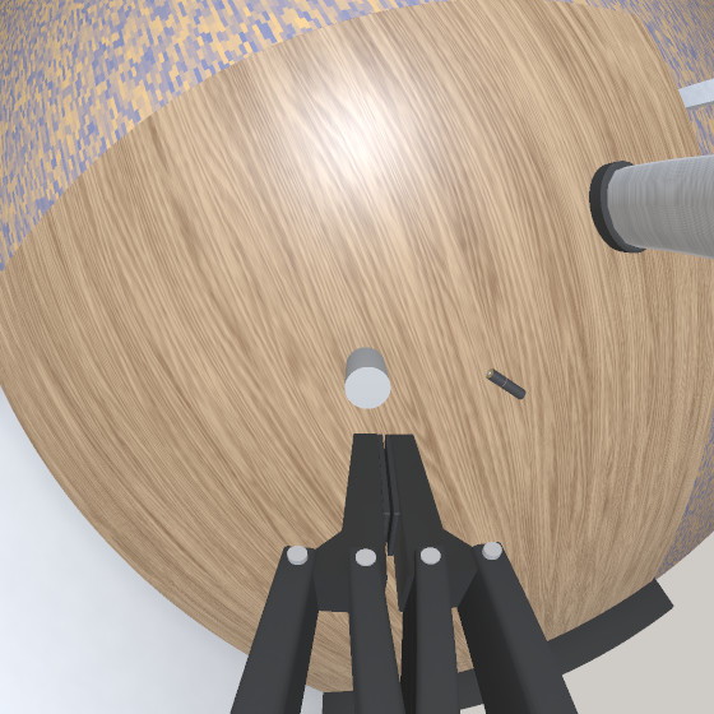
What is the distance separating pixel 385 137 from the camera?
21.3cm

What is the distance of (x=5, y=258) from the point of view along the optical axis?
0.975 m

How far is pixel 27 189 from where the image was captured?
0.876 metres

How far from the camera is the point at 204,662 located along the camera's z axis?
1.279 feet

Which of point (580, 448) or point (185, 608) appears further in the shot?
point (185, 608)

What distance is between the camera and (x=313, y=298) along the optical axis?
0.254 metres

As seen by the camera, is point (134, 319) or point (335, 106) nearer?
point (335, 106)

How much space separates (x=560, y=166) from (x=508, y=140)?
0.055 meters

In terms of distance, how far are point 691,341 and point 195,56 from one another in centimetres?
164.3

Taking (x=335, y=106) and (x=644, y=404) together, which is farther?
(x=644, y=404)

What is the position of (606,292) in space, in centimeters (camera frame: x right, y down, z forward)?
(24.3, -6.3, 25.2)

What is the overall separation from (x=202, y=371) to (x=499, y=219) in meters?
0.287

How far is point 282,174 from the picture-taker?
0.726 feet

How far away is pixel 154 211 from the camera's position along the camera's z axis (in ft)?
0.739

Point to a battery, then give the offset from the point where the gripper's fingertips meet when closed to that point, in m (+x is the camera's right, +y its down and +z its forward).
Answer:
(505, 384), offset (0.122, -0.013, 0.150)

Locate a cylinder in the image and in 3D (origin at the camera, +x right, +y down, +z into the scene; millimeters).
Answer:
[366, 379], at (7, 15, 227)

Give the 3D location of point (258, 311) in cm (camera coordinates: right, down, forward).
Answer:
(-8.0, -3.7, 25.7)

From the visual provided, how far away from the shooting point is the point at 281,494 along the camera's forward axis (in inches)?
12.53
